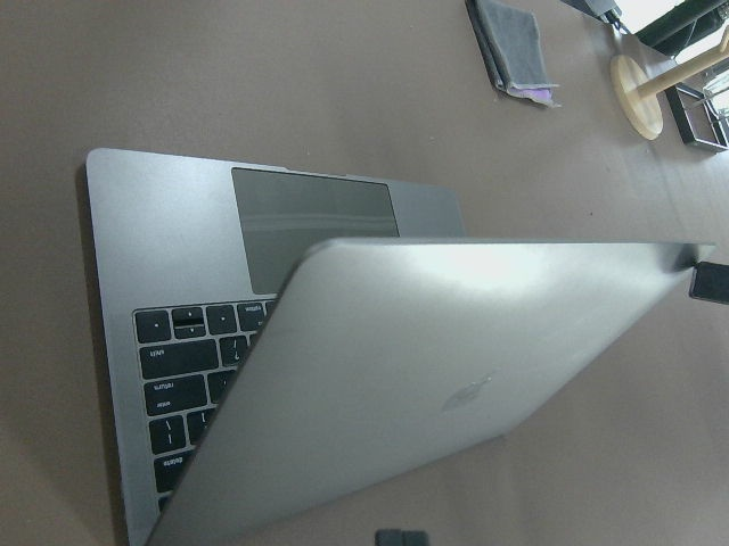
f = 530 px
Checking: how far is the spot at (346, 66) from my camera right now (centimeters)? 45.3cm
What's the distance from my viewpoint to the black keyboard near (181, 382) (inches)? 11.1in
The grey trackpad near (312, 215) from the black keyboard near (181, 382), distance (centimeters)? 14.6cm
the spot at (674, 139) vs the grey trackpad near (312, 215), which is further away the spot at (674, 139)
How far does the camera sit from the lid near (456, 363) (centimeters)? 26.0cm
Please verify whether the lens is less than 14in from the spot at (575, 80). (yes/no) no
